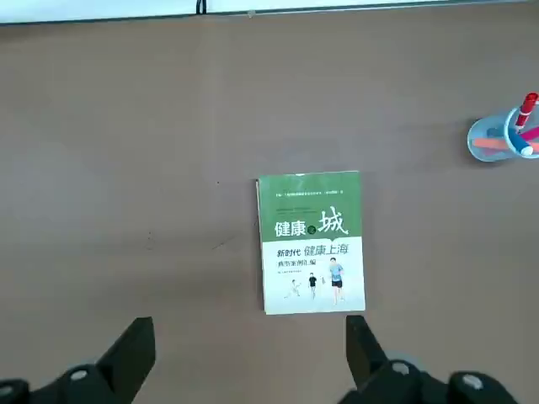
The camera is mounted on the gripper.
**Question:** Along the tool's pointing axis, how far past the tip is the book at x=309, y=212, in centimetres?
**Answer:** around 40.5cm

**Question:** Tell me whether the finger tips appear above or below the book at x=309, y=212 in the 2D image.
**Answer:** below

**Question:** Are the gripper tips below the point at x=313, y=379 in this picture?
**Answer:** no

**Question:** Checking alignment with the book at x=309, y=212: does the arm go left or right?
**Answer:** right

